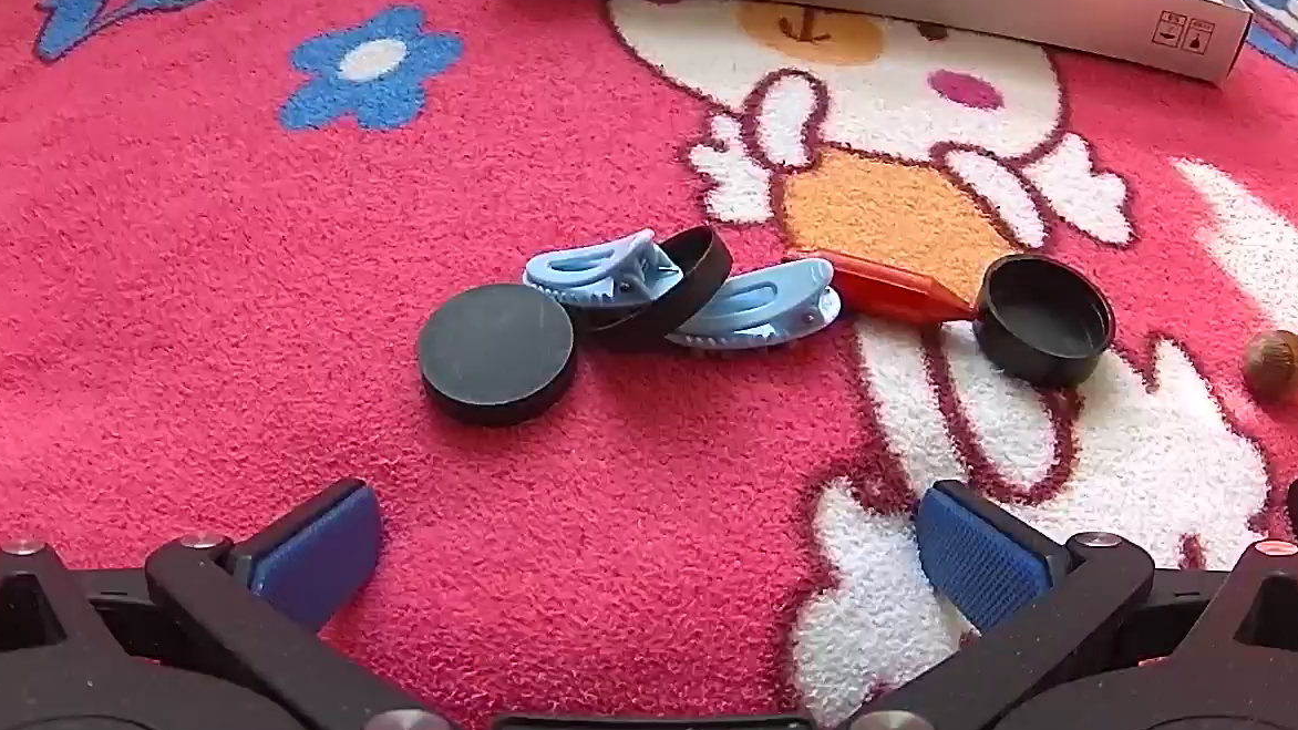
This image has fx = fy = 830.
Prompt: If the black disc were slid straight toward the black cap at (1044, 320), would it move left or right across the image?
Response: Right

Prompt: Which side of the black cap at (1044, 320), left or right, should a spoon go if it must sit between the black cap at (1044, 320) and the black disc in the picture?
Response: Left

